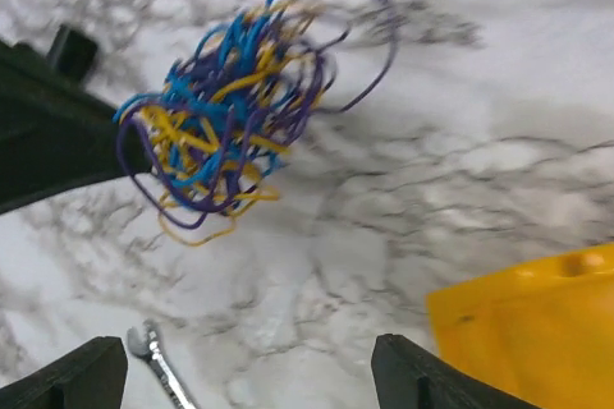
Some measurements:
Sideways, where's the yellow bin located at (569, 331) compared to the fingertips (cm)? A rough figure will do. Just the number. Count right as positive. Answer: 14
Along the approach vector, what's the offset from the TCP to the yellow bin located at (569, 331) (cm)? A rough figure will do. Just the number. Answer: 4
